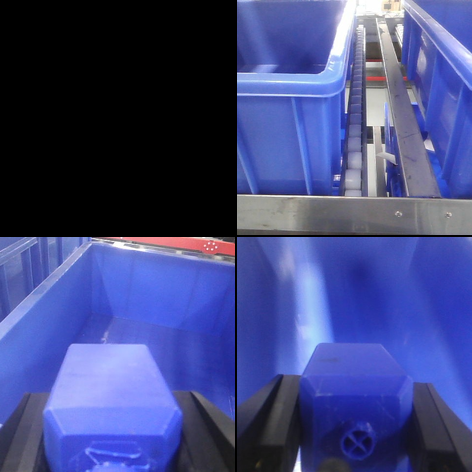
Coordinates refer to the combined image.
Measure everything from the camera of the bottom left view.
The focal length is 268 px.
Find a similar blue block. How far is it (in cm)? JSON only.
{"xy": [110, 384], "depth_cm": 8.8}
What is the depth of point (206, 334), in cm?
60.6
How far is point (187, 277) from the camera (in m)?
0.55
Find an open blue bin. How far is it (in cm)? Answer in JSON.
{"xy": [171, 286], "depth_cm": 56.9}
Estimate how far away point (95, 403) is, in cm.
7.6
